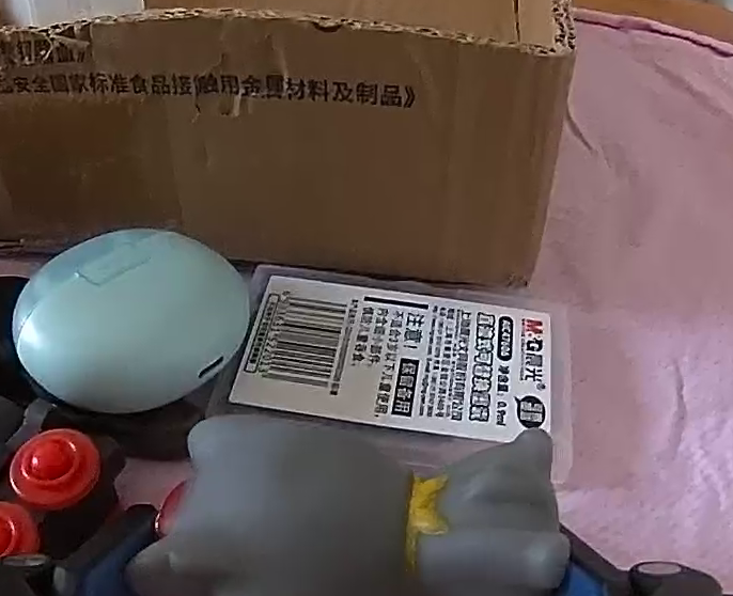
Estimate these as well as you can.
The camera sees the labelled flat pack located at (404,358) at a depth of 197 mm.
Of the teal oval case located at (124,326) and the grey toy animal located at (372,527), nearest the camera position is the grey toy animal.
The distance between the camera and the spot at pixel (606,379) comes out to 207 mm.
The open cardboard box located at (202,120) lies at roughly 191 mm from the camera.
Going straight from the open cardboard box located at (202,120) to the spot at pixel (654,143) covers 186 mm.
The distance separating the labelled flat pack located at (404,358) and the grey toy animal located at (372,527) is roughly 82 mm.
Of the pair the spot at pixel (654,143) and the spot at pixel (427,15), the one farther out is the spot at pixel (427,15).
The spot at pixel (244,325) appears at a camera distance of 190 mm.
